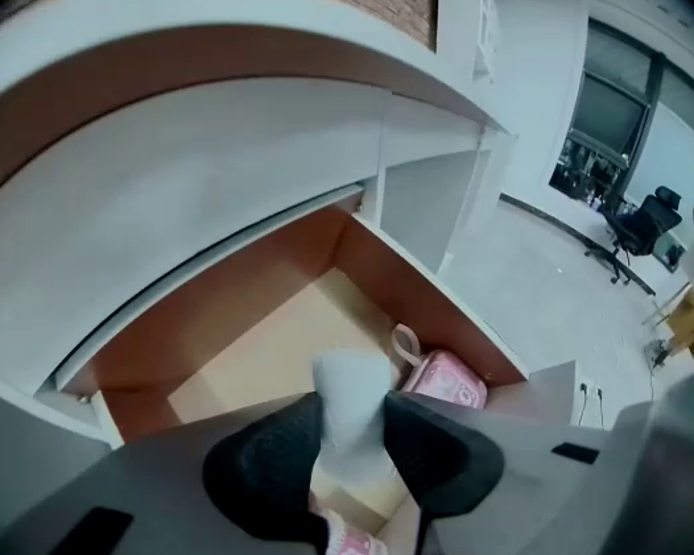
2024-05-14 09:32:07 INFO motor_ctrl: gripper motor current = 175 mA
**Question:** I need to know which of pixel (x=434, y=227) and the spot at (x=352, y=396) is farther from the camera. Reply in plain English.
**Answer:** The more distant is pixel (x=434, y=227).

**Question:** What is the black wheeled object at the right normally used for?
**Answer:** Sitting

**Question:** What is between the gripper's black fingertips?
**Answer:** A white object

**Question:** What distance is there between the pink pouch at (x=449, y=380) and the spot at (x=352, y=396)? Reply in plain English.
**Answer:** About 16.1 centimeters.

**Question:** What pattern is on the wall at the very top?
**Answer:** Brick

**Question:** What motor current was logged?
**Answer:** 175 mA

